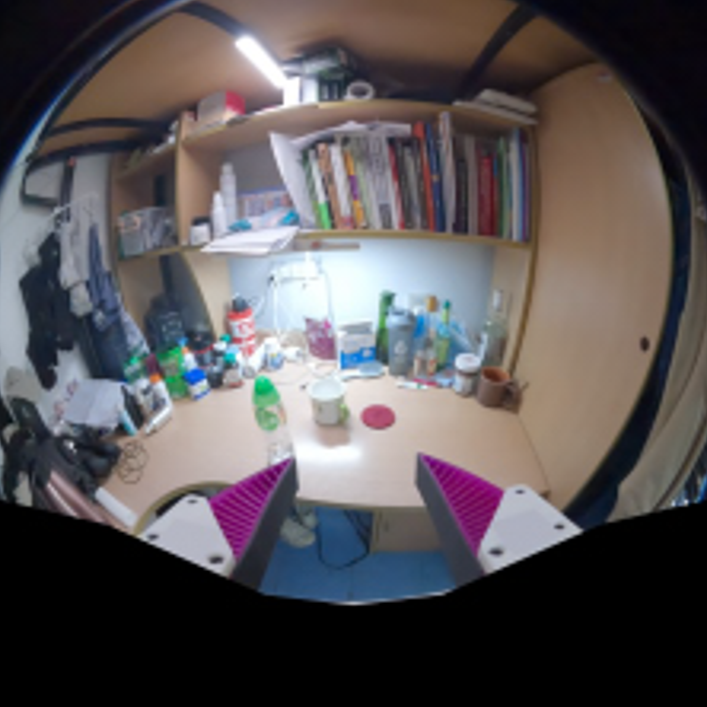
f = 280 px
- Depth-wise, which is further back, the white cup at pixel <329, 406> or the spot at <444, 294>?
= spot at <444, 294>
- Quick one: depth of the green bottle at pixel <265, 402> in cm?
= 48.9
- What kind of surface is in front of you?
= It is a light wooden desk with a shelf above it.
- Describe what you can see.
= My two gripper fingers point towards a cluttered wooden desk with a cup, a round red mat and many bottles on it, below a shelf full of books, with clothes hanging on the left.
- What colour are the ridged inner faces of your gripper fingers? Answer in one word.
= Magenta
